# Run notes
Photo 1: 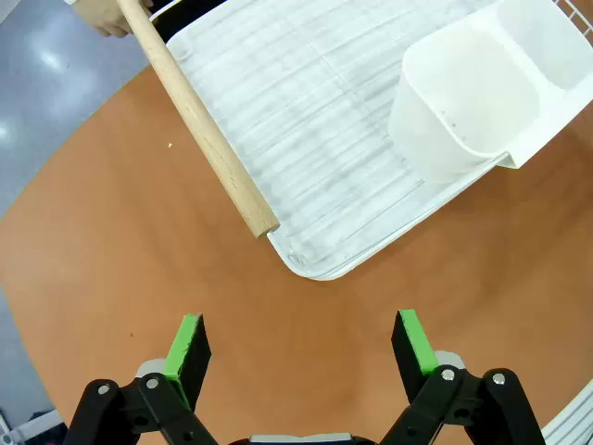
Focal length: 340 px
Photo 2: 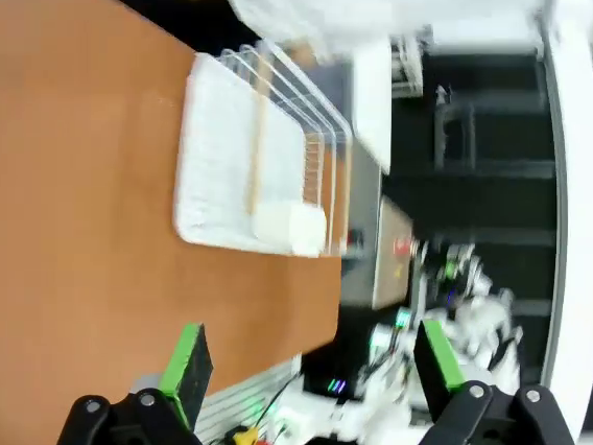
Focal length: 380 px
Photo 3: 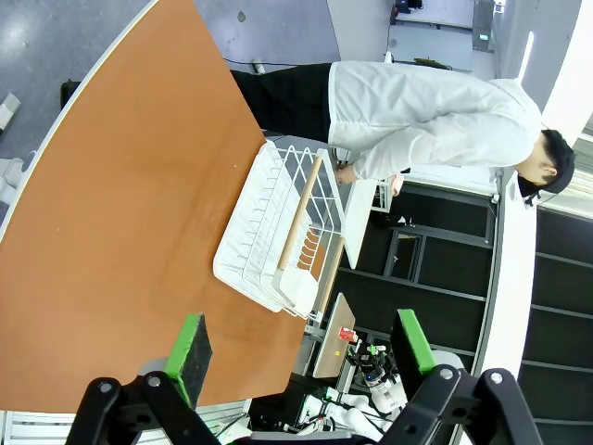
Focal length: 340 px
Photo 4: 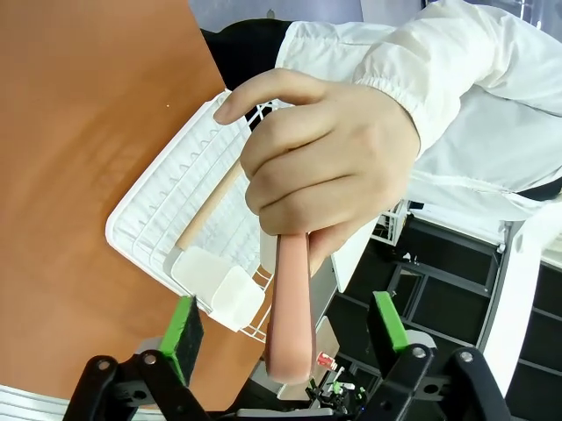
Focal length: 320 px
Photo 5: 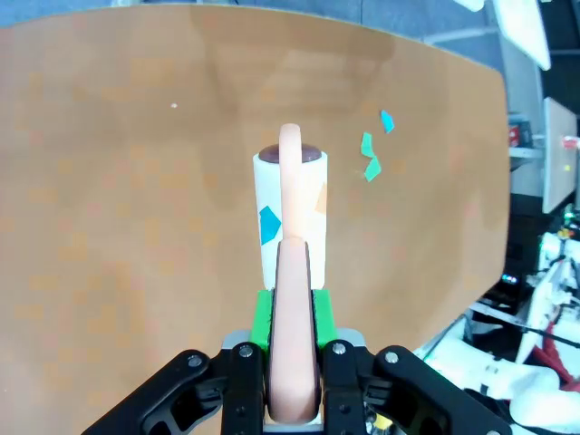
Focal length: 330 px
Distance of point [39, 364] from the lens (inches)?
About 10 inches.
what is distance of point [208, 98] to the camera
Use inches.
About 12 inches.
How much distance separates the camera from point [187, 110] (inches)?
About 12 inches.
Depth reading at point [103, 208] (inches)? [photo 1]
About 13 inches.
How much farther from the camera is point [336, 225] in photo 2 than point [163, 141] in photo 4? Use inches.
31 inches.
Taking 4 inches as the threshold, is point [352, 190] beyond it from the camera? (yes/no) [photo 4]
Yes.
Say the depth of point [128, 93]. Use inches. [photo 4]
About 14 inches.
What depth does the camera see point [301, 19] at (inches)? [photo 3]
About 101 inches.
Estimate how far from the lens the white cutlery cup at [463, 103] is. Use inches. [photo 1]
About 6 inches.
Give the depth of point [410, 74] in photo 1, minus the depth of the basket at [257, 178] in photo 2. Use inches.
-14 inches.
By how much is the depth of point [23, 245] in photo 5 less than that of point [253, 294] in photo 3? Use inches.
22 inches.
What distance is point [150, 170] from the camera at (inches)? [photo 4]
About 17 inches.
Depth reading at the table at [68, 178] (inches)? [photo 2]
About 15 inches.
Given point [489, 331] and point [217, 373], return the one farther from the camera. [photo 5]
Point [489, 331].
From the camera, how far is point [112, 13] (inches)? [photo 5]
About 10 inches.
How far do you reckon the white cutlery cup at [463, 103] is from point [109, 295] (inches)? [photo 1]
About 14 inches.
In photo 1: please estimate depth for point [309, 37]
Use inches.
About 12 inches.
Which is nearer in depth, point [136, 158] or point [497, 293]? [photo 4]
Point [136, 158].
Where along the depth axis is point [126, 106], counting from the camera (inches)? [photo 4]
About 14 inches.
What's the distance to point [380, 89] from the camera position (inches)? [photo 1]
About 12 inches.
